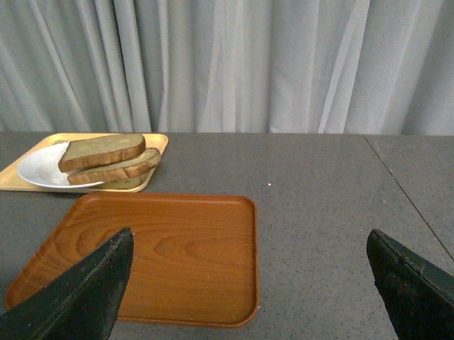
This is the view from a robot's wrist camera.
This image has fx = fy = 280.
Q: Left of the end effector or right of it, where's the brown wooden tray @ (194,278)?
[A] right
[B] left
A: [B] left
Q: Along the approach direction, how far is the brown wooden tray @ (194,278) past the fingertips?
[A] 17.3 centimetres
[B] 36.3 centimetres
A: [A] 17.3 centimetres
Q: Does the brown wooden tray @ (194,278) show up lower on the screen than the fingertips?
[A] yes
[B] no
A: [A] yes
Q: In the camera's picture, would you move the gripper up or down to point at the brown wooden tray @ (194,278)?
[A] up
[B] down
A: [B] down
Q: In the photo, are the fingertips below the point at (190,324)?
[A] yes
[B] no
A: [B] no
